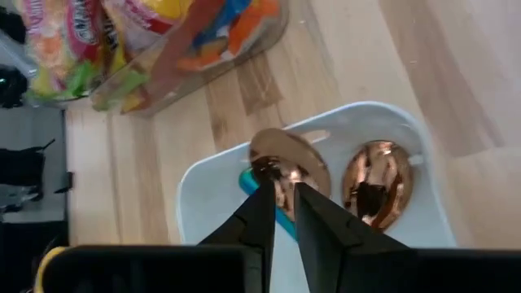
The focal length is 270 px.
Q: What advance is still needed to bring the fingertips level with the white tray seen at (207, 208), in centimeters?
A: 5.8 centimeters
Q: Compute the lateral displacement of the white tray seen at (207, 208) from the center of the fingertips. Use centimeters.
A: Left by 4.7 centimeters
